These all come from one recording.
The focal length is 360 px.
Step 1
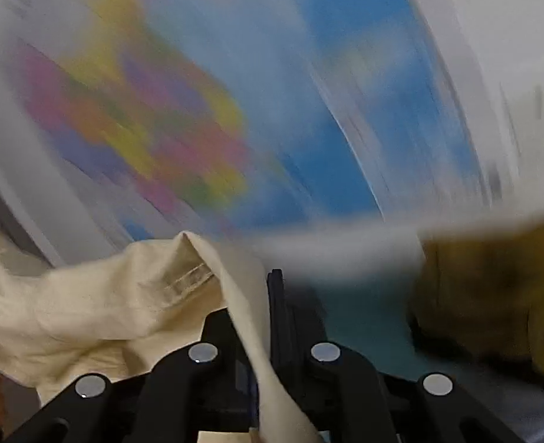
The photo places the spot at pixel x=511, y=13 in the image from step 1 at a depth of 203 millimeters.
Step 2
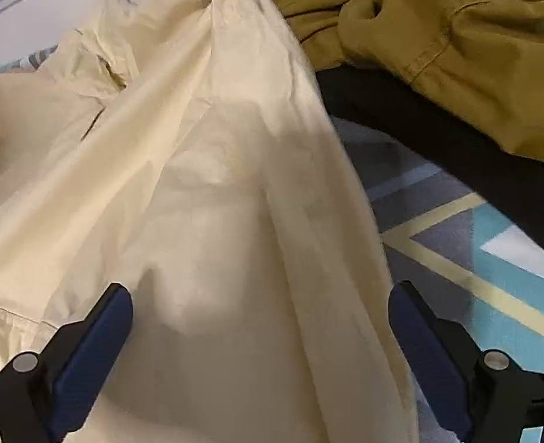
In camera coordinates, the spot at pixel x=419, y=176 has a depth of 208 millimeters.
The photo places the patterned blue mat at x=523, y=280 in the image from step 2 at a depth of 154 millimeters.
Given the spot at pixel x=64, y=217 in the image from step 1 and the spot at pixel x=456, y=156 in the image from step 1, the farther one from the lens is the spot at pixel x=64, y=217 in the image from step 1.
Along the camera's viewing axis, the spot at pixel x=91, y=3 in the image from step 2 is 340 millimeters out.
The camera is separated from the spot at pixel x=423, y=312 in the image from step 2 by 90 millimeters.
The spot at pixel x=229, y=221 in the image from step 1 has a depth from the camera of 569 millimeters.
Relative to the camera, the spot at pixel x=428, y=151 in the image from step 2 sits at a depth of 193 millimeters.
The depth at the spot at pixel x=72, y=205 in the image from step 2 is 190 millimeters.
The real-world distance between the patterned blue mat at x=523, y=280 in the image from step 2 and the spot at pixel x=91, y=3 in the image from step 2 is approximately 492 millimeters.
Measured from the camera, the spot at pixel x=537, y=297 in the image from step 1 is 253 millimeters away.
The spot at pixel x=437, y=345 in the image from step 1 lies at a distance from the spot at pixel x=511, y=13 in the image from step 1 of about 347 millimeters.
